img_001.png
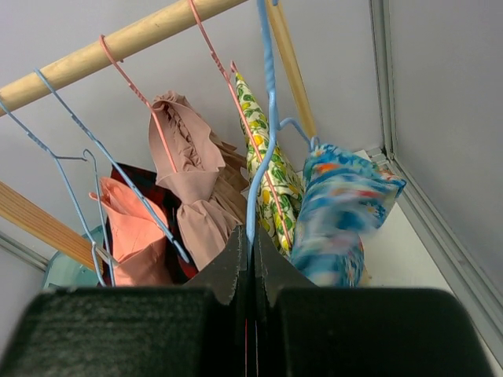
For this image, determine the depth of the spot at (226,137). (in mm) It's about 806 mm away.
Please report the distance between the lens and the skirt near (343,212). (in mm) The skirt near (343,212) sits about 260 mm away.
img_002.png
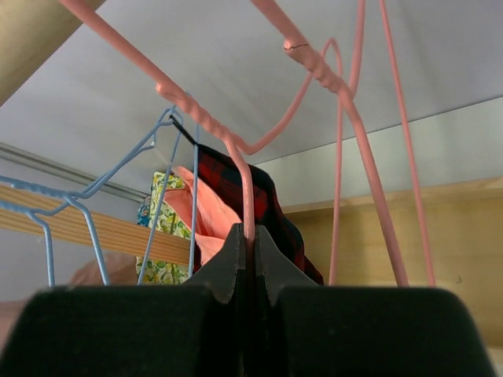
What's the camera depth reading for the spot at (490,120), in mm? 503 mm.
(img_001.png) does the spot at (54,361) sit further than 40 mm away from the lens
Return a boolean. False
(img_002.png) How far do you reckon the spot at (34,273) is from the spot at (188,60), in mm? 687 mm or so.
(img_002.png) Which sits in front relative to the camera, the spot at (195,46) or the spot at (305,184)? The spot at (195,46), I think.
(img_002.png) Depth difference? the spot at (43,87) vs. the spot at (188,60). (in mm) Roughly 70 mm.
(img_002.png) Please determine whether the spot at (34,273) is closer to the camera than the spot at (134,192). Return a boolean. True
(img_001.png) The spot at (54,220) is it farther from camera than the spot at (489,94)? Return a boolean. True
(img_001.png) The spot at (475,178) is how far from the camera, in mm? Estimated at 534 mm.
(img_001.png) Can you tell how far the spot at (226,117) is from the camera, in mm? 766 mm, roughly.
